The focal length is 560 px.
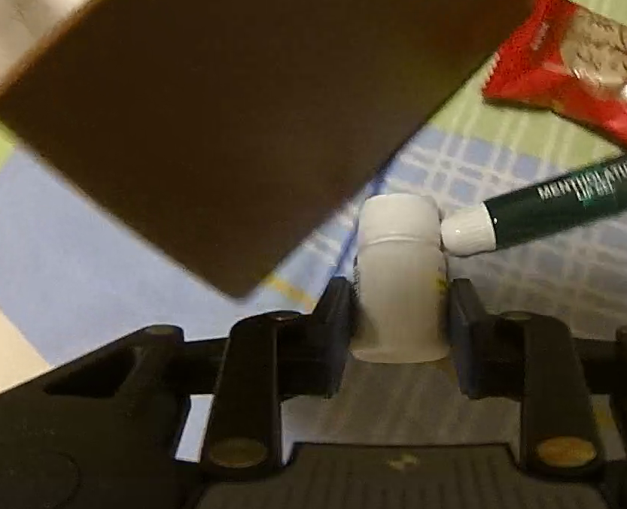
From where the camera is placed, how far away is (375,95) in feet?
0.503

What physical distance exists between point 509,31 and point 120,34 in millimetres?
151

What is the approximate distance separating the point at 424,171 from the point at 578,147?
5.4 centimetres

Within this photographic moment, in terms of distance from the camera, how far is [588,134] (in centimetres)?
17.1

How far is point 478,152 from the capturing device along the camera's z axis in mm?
181

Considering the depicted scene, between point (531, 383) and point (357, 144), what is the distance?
0.104m

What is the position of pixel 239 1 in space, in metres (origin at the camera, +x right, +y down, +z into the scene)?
(-0.015, -0.047, 0.098)

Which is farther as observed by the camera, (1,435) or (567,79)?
(567,79)

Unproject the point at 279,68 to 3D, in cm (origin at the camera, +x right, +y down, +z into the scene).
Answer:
(-0.8, -4.1, 11.9)

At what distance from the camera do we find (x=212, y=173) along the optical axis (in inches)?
5.08

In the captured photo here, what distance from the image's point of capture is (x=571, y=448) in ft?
0.206

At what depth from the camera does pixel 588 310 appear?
0.154 meters

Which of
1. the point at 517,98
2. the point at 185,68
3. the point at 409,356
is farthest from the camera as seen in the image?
the point at 517,98

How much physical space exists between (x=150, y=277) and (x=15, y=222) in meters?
0.082

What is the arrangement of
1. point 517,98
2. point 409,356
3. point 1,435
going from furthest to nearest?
point 517,98, point 409,356, point 1,435

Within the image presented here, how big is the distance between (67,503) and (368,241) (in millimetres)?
109

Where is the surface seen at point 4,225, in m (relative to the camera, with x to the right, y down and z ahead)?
(-0.141, -0.007, 0.227)

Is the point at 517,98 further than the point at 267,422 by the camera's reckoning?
Yes

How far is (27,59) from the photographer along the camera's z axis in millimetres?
78

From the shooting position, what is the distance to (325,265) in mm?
183

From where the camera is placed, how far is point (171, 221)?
0.130 m

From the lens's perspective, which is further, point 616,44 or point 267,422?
point 616,44
